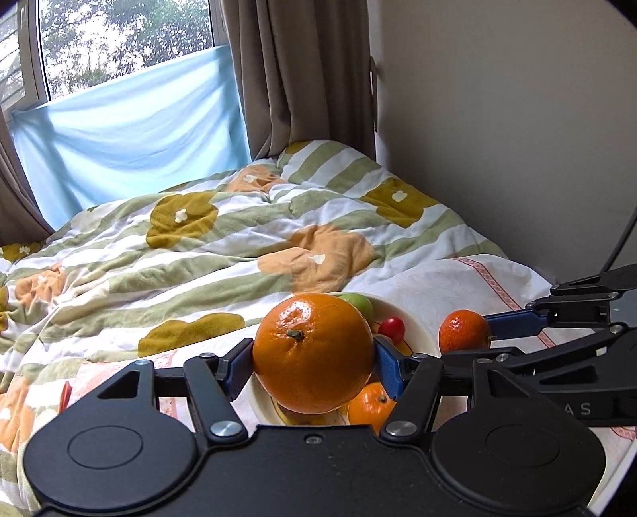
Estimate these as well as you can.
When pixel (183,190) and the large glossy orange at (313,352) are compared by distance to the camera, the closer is the large glossy orange at (313,352).
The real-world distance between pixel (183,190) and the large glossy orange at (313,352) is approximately 1160 millimetres.
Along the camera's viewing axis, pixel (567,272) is 650 millimetres out.
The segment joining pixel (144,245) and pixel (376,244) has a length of 691 millimetres.
